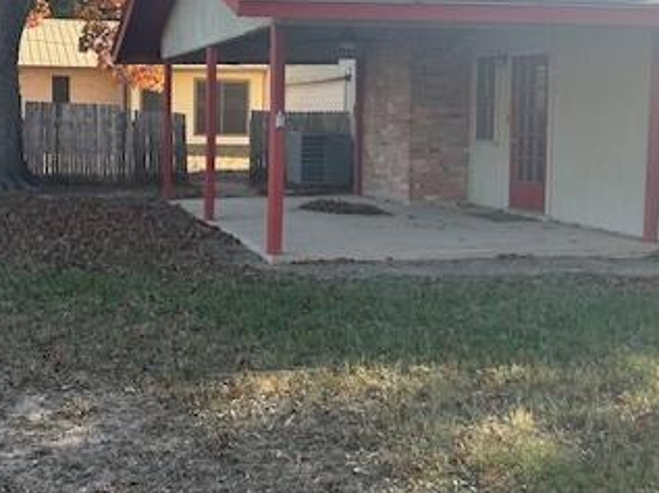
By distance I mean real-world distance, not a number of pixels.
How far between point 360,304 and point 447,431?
8.61ft

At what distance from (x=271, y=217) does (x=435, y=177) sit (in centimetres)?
501

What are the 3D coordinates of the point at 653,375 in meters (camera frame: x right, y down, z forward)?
(1.69, 0.67, 5.52)

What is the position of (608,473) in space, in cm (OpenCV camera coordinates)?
(107, 88, 411)

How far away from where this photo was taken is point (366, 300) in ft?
23.7

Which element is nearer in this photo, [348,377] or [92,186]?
[348,377]

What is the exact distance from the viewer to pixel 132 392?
5.02 m

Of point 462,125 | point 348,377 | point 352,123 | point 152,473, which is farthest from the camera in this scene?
point 352,123

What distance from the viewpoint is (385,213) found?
12202 millimetres

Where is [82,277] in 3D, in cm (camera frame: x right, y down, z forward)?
(-201, 26, 790)

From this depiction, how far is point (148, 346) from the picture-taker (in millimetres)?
5881

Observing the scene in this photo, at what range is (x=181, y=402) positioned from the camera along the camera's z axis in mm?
4872

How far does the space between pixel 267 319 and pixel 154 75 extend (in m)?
18.9

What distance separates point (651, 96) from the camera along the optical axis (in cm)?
941

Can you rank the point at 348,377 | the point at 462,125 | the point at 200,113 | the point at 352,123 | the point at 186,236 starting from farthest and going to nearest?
the point at 200,113, the point at 352,123, the point at 462,125, the point at 186,236, the point at 348,377

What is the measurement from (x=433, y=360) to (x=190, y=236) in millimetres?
5129

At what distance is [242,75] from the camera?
2641 centimetres

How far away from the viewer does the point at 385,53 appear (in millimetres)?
13823

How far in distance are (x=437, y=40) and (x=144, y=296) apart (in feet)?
23.1

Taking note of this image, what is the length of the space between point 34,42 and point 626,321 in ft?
76.4

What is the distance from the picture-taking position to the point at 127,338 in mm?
6056

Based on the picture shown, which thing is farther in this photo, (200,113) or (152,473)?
(200,113)

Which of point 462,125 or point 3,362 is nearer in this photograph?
point 3,362
